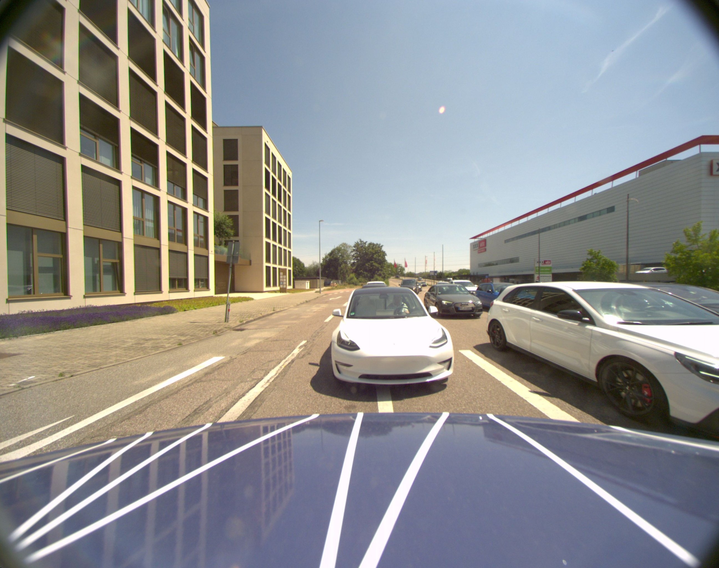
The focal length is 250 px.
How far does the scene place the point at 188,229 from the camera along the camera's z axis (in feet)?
65.8

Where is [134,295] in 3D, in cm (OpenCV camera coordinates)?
(-1369, 50, 1525)

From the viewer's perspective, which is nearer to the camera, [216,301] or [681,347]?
[681,347]

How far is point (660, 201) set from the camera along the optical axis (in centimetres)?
5738

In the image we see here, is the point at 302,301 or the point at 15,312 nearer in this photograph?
the point at 15,312

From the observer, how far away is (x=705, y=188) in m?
50.3

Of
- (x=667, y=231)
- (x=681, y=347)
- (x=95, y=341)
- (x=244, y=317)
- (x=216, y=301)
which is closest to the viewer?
(x=681, y=347)

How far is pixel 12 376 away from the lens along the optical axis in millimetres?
4960

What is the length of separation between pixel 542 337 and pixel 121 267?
65.4ft

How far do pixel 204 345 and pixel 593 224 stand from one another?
102m

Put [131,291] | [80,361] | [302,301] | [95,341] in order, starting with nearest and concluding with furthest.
[80,361] → [95,341] → [131,291] → [302,301]

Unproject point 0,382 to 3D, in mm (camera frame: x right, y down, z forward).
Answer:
(-6662, 1764, 4664)

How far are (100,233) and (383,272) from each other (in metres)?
68.0

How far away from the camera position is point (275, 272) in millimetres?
40659

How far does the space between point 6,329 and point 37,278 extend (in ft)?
17.4

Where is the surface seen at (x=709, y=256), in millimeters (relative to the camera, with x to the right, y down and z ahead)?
(33704, -2915, 24438)

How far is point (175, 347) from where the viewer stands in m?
7.49

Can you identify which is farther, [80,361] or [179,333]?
[179,333]

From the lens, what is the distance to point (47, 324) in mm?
8286

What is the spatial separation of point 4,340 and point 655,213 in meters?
95.0

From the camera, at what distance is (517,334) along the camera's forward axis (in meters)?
4.55

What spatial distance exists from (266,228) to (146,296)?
21.5 metres

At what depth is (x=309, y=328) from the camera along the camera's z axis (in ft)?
31.5
